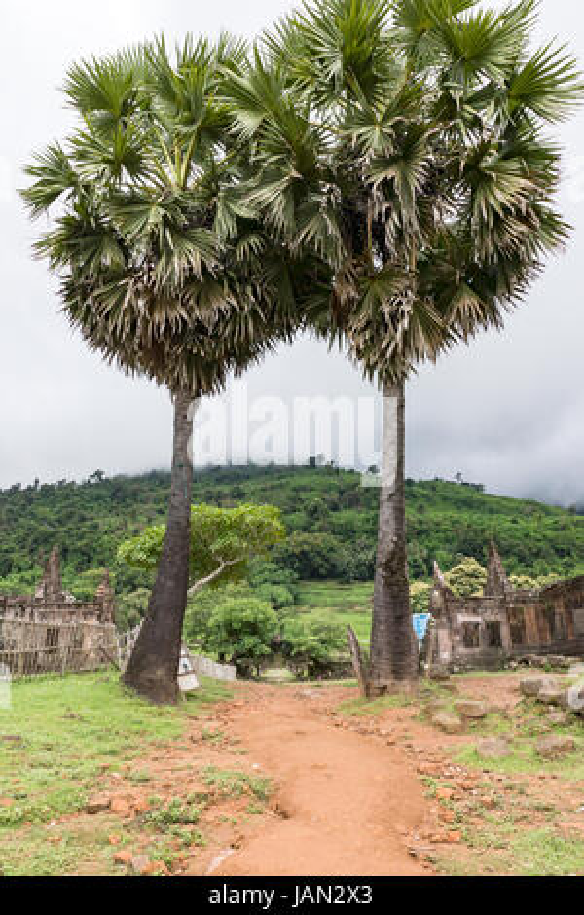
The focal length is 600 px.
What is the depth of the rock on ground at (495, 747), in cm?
632.4
